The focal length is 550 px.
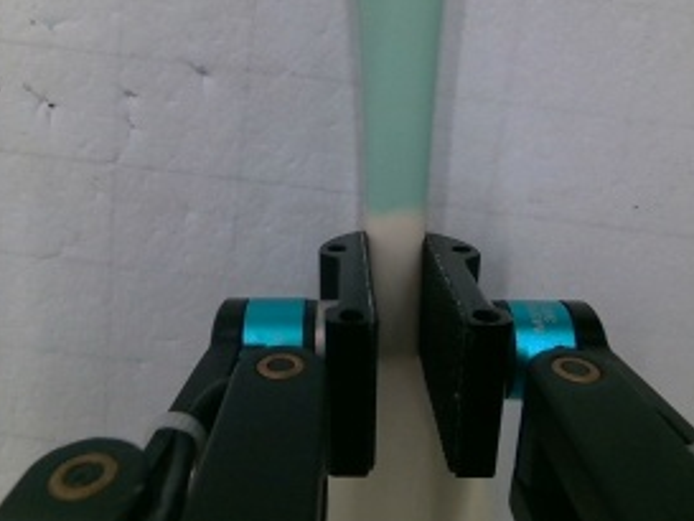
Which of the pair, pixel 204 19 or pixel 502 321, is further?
pixel 204 19

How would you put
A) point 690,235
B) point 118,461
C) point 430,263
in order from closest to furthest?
point 118,461 → point 430,263 → point 690,235

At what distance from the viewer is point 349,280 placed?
3.11 inches

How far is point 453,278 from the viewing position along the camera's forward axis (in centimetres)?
7.9

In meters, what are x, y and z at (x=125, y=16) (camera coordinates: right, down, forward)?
(-0.040, -0.044, 0.099)

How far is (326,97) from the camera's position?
10.2 cm

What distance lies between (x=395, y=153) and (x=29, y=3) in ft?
0.23

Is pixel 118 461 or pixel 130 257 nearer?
pixel 118 461

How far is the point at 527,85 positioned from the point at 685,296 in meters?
0.05

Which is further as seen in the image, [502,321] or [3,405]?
[3,405]

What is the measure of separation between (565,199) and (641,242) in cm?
1.8

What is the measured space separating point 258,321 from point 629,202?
7.5 centimetres

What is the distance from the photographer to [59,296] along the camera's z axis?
11.0cm

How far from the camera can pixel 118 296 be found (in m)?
0.11

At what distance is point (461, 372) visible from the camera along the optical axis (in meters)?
0.07

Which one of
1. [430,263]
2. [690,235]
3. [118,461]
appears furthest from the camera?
[690,235]

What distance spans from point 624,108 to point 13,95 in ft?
0.37

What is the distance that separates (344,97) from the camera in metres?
0.10

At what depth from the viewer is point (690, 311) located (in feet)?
0.36

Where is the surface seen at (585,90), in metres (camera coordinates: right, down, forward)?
(0.044, -0.031, 0.101)

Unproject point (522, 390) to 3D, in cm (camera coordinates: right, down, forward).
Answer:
(2.4, 1.8, 7.5)

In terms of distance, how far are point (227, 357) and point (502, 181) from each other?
2.42 inches

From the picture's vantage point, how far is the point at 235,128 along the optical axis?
0.10 m
